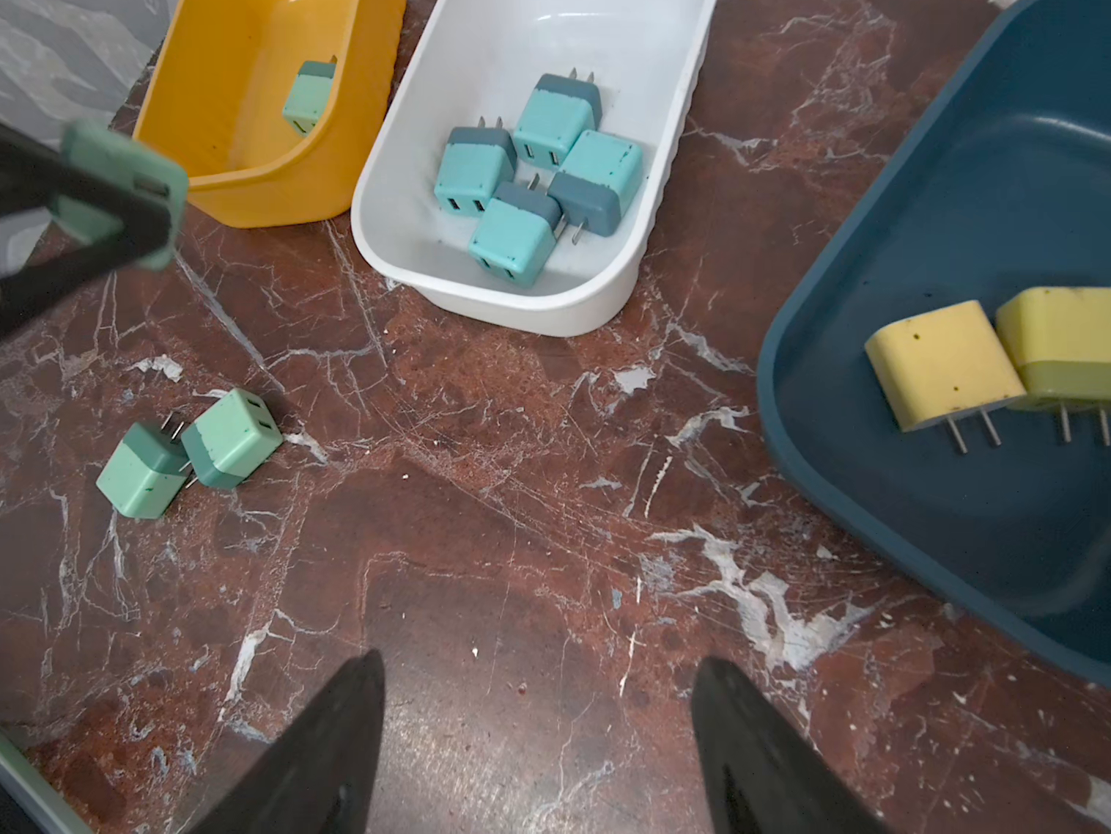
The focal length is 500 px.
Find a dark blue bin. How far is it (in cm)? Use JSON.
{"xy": [829, 488], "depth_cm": 17.6}
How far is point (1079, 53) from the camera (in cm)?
22.4
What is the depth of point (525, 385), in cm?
28.9
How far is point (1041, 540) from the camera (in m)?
0.21
